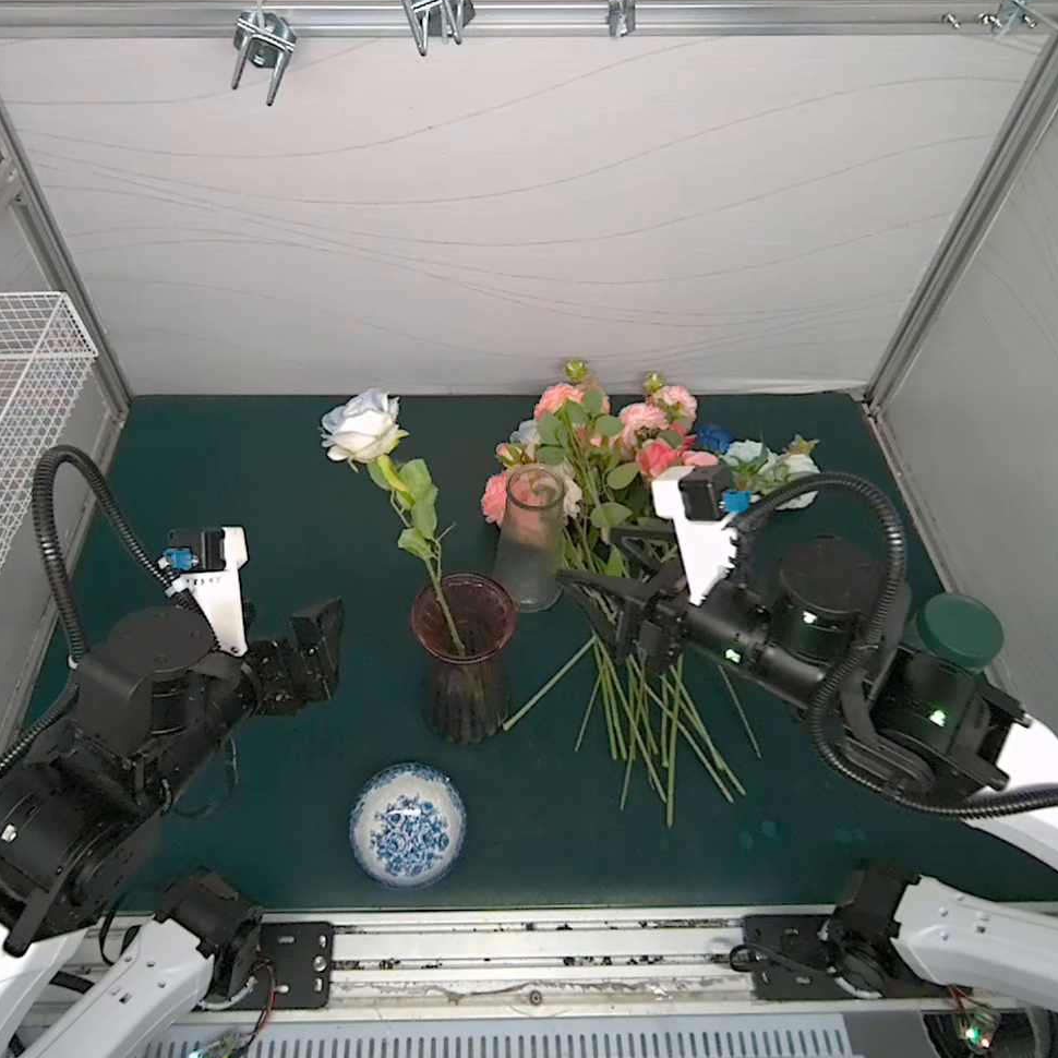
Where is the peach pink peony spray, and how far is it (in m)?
(506, 455), 1.075 m
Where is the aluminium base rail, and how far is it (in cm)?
(357, 963), 76.4 cm
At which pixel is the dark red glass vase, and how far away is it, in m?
(464, 620), 0.809 m
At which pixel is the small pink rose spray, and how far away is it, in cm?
(573, 416), 110.8 cm
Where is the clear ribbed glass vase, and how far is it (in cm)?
(529, 555), 97.1 cm
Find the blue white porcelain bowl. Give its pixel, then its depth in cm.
(409, 821), 83.3 cm
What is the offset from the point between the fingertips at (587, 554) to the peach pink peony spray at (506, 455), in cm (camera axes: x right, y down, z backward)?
-4.6, -8.8, -43.4
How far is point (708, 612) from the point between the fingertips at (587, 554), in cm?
11.5
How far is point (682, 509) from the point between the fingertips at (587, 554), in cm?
11.5
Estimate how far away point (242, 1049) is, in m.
0.701
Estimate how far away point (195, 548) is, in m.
0.546
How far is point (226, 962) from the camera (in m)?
0.651
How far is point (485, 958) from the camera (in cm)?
76.6
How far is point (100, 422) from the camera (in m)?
1.239
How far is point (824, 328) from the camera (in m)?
1.186
